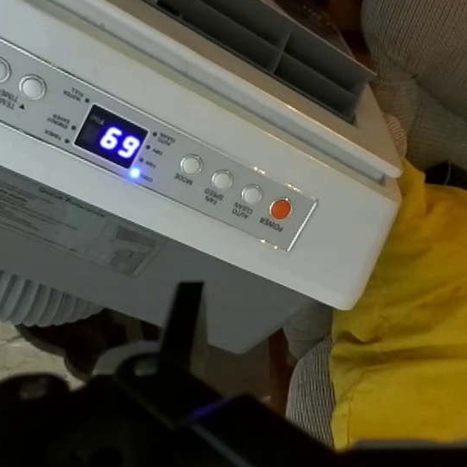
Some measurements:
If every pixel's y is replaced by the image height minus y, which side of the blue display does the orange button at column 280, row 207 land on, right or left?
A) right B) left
A)
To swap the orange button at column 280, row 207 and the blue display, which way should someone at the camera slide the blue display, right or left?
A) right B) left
A)
